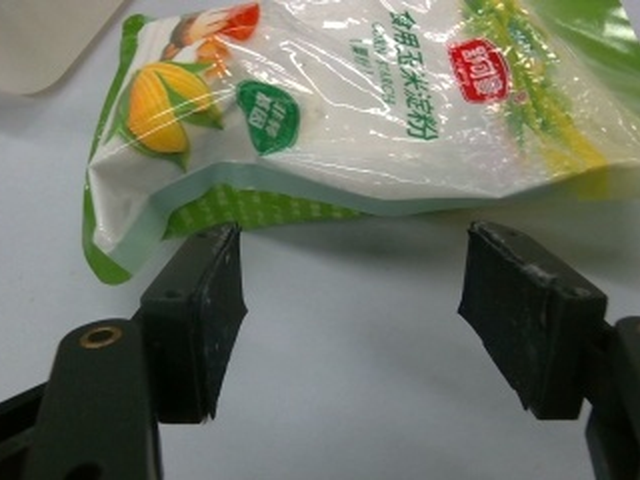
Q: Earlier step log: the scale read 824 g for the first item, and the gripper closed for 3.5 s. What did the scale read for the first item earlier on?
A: The scale read 824 g for the first item.
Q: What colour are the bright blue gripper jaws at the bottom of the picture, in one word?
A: Black
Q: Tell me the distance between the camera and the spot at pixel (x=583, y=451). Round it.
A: 12 cm.
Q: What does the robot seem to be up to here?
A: It seems to be reaching with an open gripper to pick up the packet in front of it.
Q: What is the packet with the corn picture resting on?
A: It is lying on a pale, smooth surface.
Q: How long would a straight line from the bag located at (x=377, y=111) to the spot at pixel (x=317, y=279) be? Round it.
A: 6 cm.
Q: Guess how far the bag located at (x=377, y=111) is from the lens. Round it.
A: 15 cm.
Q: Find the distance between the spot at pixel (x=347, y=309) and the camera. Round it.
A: 15 cm.
